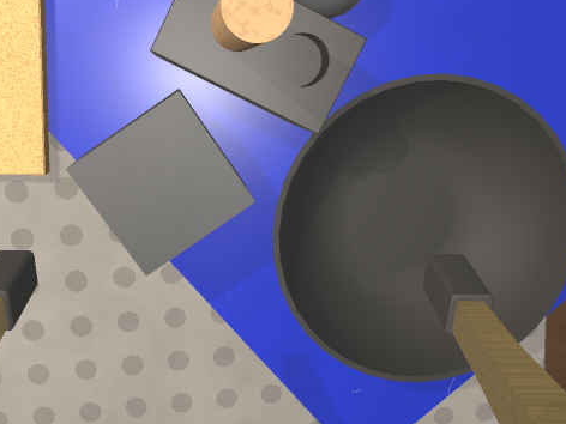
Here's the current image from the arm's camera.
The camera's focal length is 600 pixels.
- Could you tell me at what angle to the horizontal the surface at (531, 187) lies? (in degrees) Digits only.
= 53
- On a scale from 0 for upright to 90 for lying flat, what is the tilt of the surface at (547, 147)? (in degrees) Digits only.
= 20
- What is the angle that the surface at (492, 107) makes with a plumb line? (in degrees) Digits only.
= 27
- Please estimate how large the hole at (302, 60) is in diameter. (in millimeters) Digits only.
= 22
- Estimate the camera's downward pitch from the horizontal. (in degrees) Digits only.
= 74
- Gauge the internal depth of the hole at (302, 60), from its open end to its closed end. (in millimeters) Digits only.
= 14
